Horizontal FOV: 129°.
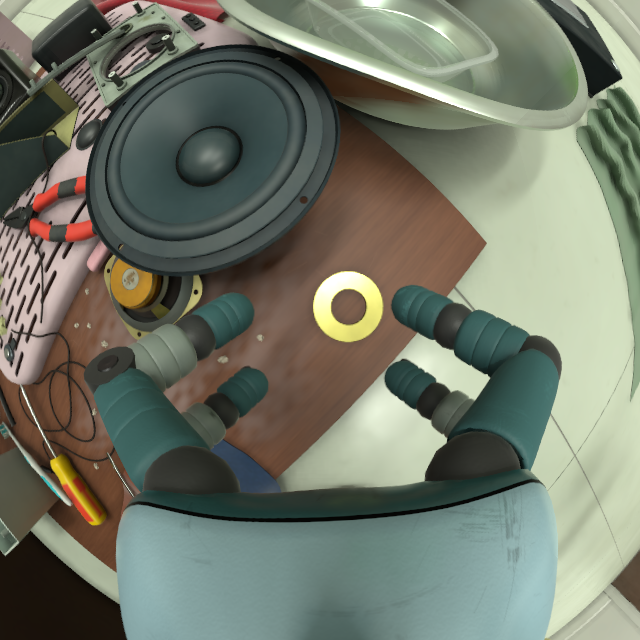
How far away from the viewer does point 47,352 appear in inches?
7.30

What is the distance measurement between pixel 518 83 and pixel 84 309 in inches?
18.21

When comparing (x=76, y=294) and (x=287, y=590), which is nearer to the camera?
(x=287, y=590)

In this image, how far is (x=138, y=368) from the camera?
0.067 metres

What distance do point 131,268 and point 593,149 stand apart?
55.1cm

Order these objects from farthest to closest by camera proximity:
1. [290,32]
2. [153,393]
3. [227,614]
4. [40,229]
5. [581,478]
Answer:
[581,478] > [40,229] > [290,32] > [153,393] > [227,614]

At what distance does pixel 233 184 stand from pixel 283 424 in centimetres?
16.9

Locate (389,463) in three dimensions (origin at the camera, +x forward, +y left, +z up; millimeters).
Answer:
(232, -63, -131)

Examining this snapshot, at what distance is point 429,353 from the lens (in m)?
0.224

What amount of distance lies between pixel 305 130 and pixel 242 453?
226 mm

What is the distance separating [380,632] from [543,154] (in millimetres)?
386

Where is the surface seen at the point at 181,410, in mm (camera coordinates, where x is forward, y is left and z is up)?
(200, 110, -72)

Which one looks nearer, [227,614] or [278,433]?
[227,614]

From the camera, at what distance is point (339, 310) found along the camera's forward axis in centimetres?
20.1

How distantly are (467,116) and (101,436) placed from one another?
39.1 centimetres

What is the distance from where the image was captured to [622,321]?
241 mm

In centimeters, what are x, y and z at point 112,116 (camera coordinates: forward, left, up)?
(11.6, 13.5, 13.2)

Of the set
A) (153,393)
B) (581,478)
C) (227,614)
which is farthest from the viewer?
(581,478)

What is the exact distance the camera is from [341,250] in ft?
0.647

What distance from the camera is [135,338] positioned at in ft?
0.622

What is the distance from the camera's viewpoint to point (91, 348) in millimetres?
191

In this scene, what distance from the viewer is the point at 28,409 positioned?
191 millimetres

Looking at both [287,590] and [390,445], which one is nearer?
[287,590]
